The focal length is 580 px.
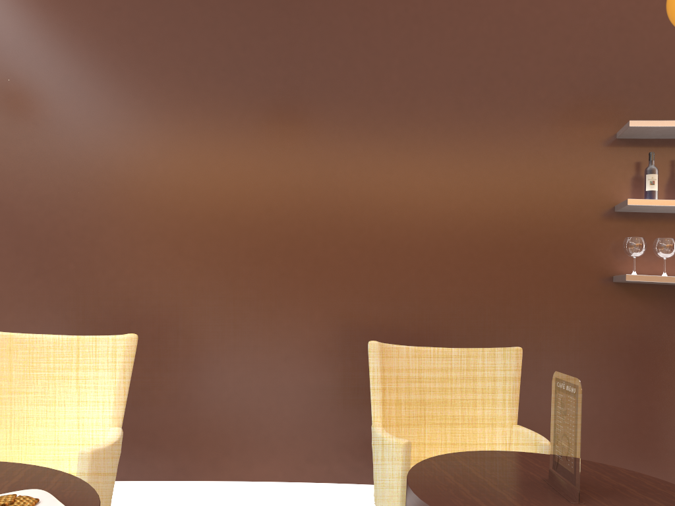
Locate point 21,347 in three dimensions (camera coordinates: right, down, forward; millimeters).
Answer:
(-1245, 373, 2303)

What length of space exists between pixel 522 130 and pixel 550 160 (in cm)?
25

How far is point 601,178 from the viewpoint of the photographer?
3.52m

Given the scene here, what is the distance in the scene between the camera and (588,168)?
3538 millimetres

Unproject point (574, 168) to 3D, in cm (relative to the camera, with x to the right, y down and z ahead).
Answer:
(144, -51, 355)

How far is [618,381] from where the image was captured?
3.42m

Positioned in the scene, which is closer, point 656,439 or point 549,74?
point 656,439

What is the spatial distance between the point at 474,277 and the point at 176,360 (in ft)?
6.00

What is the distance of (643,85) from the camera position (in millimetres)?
3524

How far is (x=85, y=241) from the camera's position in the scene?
10.8 feet

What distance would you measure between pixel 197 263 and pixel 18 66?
1474 mm

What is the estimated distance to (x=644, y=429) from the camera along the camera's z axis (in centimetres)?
337

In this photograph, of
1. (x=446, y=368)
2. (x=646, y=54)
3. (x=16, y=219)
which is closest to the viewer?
(x=446, y=368)

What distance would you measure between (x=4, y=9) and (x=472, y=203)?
291cm

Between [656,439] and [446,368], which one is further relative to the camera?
[656,439]

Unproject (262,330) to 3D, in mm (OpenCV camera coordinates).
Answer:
(-442, 457, 3450)

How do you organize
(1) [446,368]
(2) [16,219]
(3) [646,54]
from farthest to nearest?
1. (3) [646,54]
2. (2) [16,219]
3. (1) [446,368]

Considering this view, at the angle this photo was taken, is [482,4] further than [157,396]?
Yes

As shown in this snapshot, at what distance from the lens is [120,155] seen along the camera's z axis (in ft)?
11.0

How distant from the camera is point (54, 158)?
329cm

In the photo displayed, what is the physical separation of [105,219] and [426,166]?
75.5 inches

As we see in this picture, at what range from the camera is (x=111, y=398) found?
7.19 feet

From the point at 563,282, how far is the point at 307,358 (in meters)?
1.60
